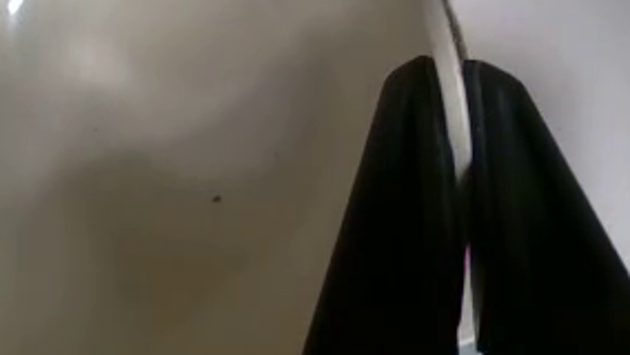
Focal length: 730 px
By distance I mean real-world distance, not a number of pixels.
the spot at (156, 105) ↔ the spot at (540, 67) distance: 93 mm
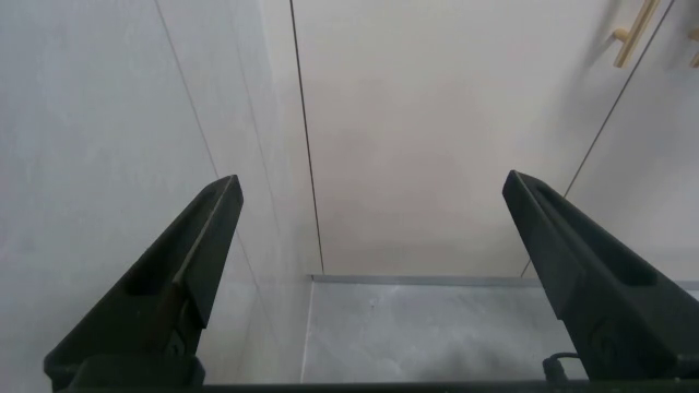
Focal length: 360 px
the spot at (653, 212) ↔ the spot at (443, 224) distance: 355 mm
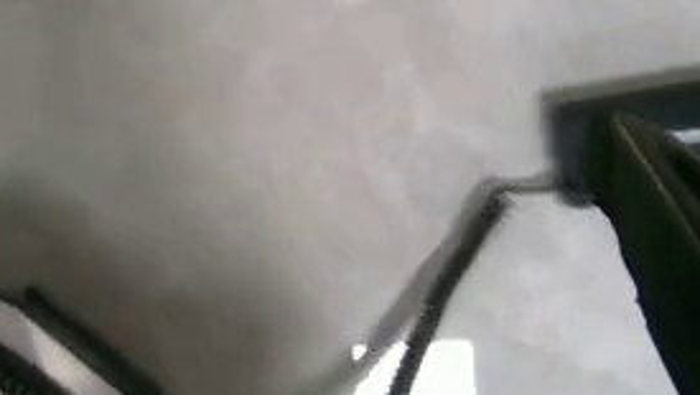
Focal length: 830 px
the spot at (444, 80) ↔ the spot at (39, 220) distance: 392 mm
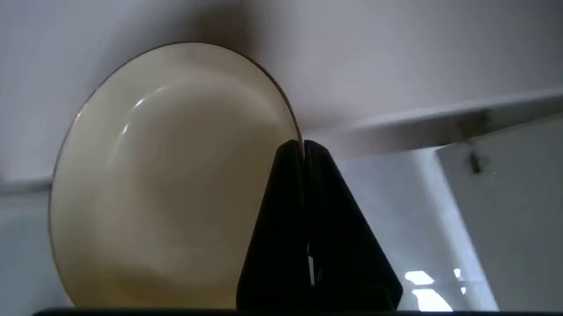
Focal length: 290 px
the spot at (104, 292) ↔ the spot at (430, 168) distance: 492 mm
